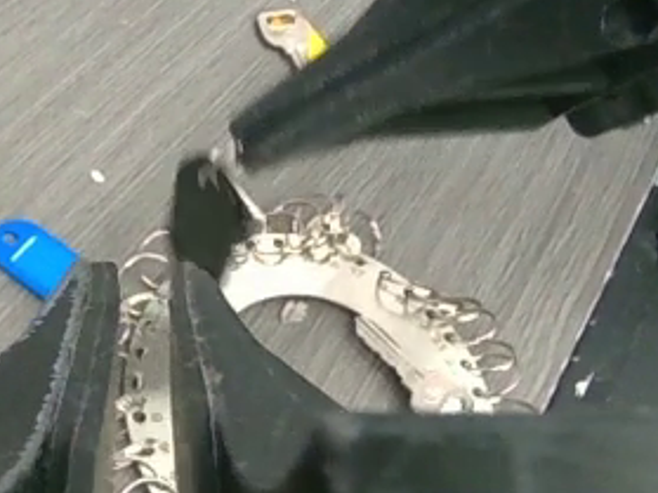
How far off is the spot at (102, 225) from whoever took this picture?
Approx. 336mm.
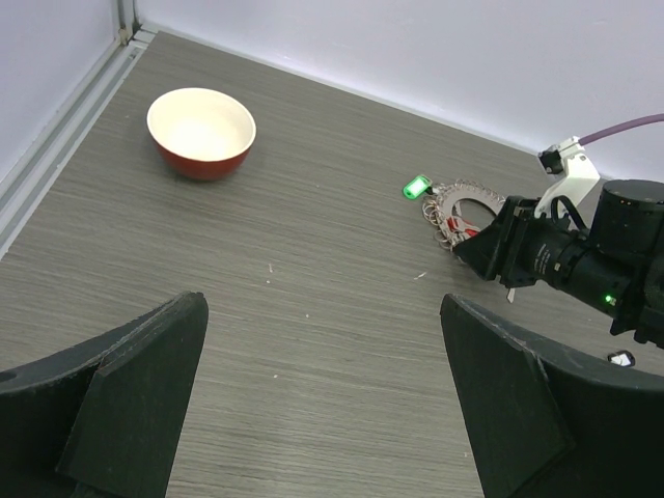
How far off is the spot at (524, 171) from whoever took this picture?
Approx. 698mm.
